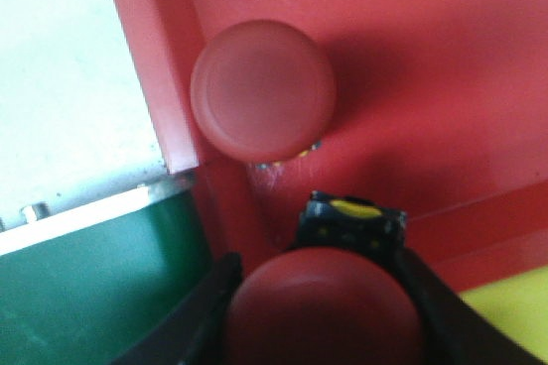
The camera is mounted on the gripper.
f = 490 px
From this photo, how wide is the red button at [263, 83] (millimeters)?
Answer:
39 mm.
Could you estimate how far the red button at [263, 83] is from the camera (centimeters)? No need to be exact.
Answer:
13 cm.
